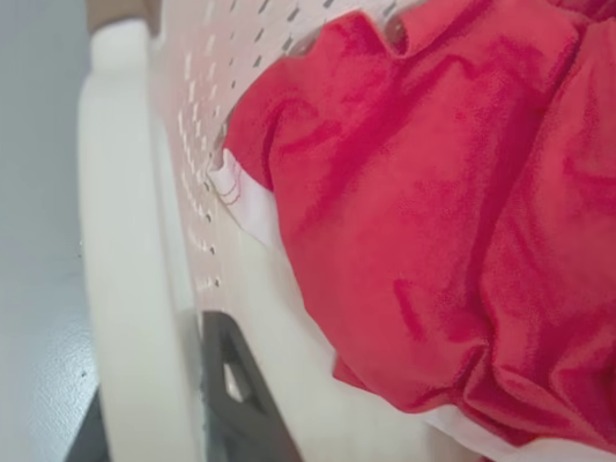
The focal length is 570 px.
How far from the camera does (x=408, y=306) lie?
204mm

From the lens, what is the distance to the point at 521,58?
202 mm

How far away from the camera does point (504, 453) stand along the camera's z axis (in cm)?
18.6

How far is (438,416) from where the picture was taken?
21.1 cm

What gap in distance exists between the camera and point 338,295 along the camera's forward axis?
0.20 metres

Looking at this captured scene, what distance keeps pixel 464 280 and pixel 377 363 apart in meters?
0.04

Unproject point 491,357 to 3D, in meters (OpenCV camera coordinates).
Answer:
(0.059, 0.042, 0.201)

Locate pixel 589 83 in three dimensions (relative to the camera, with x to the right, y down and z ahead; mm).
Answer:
(85, -45, 195)

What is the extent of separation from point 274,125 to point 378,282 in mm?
64

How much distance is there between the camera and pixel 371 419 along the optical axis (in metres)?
0.21

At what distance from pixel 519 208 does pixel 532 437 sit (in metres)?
0.07

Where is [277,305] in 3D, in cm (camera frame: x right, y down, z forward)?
(-1.2, 2.8, 21.1)

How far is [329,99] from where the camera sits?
19.6cm

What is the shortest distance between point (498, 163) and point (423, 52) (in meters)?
0.04

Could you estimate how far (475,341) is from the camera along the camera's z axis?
0.666 ft

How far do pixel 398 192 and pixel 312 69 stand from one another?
49 mm

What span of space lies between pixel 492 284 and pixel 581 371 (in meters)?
0.04

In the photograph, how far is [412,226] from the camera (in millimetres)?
203
